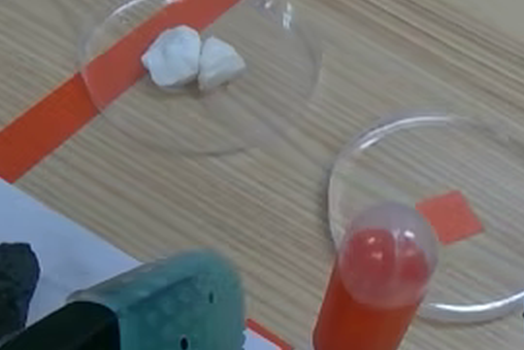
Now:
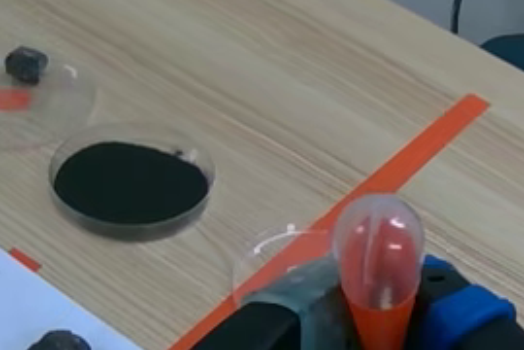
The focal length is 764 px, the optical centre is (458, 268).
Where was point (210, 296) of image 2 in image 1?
[51, 73]
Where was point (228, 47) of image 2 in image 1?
out of view
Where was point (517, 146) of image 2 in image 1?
out of view
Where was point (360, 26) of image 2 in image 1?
out of view
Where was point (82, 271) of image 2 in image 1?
out of view
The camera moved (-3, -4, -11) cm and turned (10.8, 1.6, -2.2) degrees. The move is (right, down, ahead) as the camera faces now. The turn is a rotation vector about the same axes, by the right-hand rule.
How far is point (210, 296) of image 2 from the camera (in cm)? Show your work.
Match in image 1: (51, 73)
Lens distortion: too large to triangulate
Depth by eye ~ 40.3 cm
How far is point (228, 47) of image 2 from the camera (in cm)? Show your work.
Match in image 1: out of view, so can't triangulate
Depth by eye ~ 54.7 cm
